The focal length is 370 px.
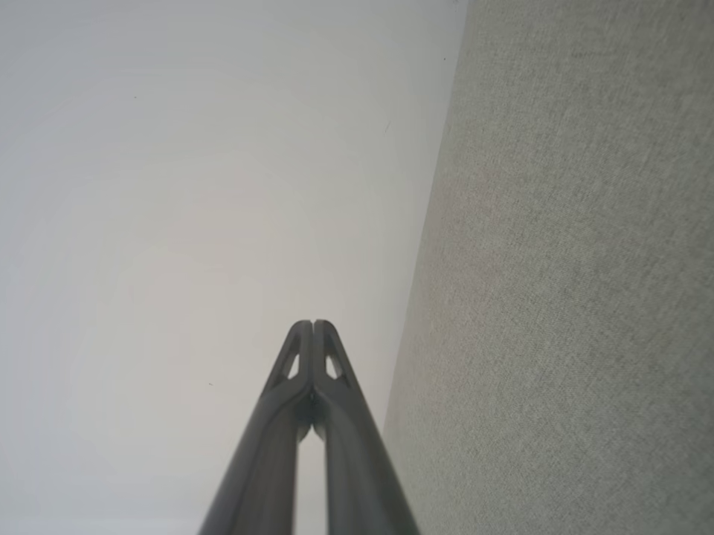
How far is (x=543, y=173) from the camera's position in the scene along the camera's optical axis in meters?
0.211

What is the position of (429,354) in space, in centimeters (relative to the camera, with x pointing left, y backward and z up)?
(-7.1, -37.7, -8.7)

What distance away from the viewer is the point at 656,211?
146 mm

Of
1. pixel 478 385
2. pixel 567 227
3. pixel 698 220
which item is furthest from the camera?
pixel 478 385

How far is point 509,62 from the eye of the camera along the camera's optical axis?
247mm

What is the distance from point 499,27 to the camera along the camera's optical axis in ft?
0.870

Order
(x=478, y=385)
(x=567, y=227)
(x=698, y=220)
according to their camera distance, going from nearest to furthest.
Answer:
(x=698, y=220), (x=567, y=227), (x=478, y=385)

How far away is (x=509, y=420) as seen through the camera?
238mm

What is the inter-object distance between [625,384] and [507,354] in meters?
0.082

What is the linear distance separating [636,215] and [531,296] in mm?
75

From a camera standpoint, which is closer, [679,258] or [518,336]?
[679,258]

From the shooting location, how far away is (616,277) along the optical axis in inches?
6.45

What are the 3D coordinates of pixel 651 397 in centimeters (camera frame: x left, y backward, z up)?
(-11.1, -14.9, -4.9)

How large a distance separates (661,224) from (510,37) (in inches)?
6.66

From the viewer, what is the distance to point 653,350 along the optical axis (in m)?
0.148

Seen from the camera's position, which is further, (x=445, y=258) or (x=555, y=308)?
(x=445, y=258)

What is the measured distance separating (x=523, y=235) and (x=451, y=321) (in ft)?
0.386

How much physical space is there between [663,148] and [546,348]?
107 mm

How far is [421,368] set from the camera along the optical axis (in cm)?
40.0

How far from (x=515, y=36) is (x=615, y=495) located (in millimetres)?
256

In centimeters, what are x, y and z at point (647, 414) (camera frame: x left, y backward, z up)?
(-11.0, -15.1, -5.6)

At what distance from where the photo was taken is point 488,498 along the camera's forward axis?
0.259m

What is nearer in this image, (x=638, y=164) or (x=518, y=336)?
(x=638, y=164)
